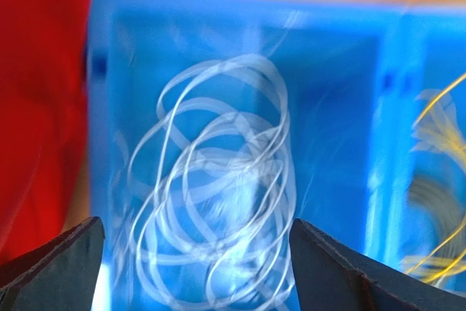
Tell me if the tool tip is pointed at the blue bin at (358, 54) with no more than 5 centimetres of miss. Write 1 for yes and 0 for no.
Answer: 0
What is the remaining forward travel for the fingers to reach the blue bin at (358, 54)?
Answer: 10.8 centimetres
